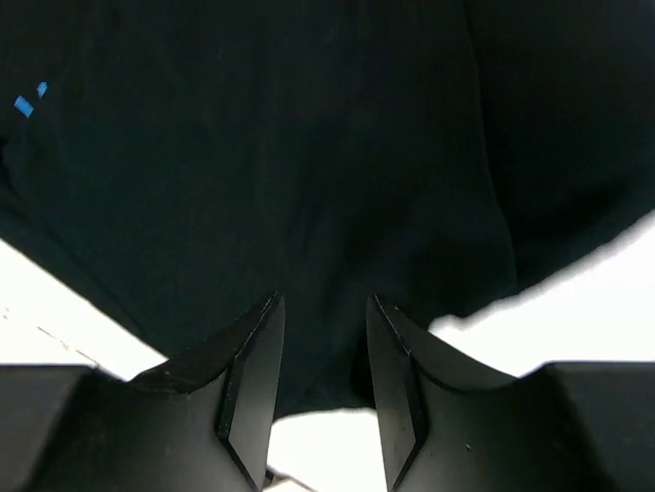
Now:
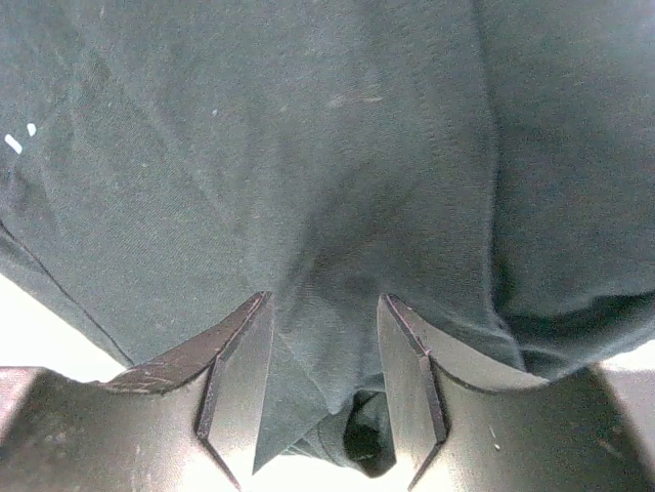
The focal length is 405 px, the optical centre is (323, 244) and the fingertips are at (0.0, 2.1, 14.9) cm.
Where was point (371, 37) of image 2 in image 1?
out of view
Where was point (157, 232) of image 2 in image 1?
[165, 187]
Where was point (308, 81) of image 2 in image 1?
[307, 15]
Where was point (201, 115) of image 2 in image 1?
[208, 58]
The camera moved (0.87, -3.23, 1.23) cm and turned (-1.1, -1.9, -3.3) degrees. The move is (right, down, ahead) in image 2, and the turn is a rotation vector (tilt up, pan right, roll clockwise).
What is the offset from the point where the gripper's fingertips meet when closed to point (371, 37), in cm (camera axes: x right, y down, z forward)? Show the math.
Same point in image 1: out of view, so can't triangulate
Depth ≈ 12.6 cm
Right of the camera = (x − centre x) × depth / focal length = (371 − 323) × 12.6 / 405 = 1.5 cm
Down from the camera = (y − centre y) × depth / focal length = (37 − 244) × 12.6 / 405 = -6.4 cm
Offset = (right, down, depth) − fingertips = (1.5, -6.4, 12.6) − (0.0, 2.1, 14.9) = (1.5, -8.5, -2.3) cm
Between the fingers? no
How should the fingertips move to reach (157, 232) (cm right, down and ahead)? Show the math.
Same point in image 1: (165, 187)
Lens distortion: small
Corrected for the turn = (165, 187) rotated by (1.1, 1.9, 3.3) degrees = (184, 171)
Disparity in y = 171 − 232 = -61 px
Pixels from centre = 171 − 244 = -73 px
Depth = (focal length × move down − pixels from centre × move ahead) / disparity = (405 × (-3.23) − (-73) × 1.23) / (-61) = (-1308.15 − (-89.79)) / (-61) = -1218.36 / (-61) = 20.0 cm
Right of the camera = (x − centre x) × depth / focal length = (157 − 323) × 20.0 / 405 = -8.2 cm
Down from the camera = (y − centre y) × depth / focal length = (232 − 244) × 20.0 / 405 = -0.6 cm
Offset = (right, down, depth) − fingertips = (-8.2, -0.6, 20.0) − (0.0, 2.1, 14.9) = (-8.2, -2.7, 5.1) cm
Between the fingers? no
